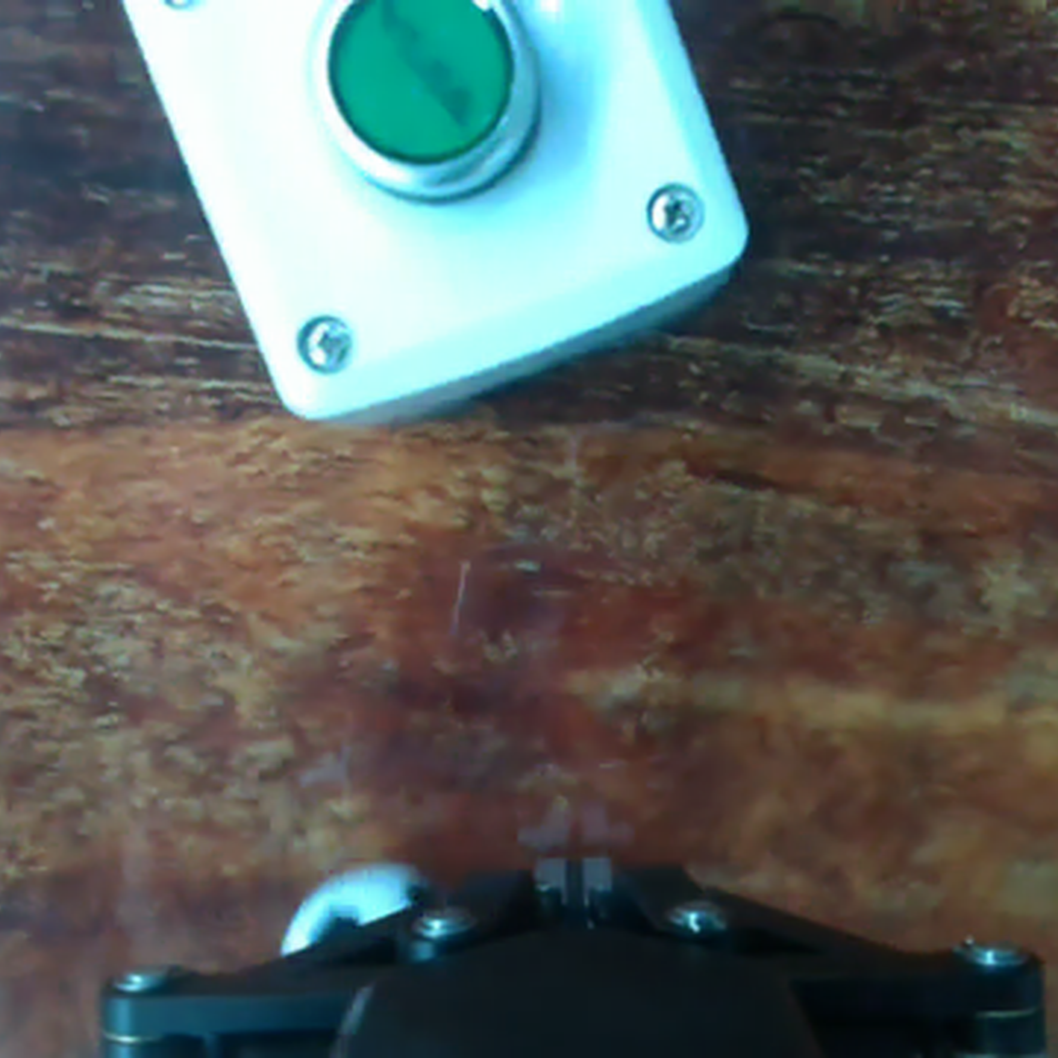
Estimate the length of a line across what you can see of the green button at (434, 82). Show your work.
Actual span ≈ 2.3 cm
Endpoints: (330, 82), (509, 82)
Span in pixels = 509 - 330 = 179 px
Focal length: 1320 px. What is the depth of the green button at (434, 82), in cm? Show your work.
Distance = focal length · actual span / span in pixels = 1320 · 2.3 / 179 = 17.0 cm
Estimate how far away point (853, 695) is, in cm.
26.1
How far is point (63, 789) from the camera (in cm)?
26.0
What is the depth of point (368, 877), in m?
0.26
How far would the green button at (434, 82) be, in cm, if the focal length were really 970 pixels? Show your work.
Distance = focal length · actual span / span in pixels = 970 · 2.3 / 179 = 12.5 cm
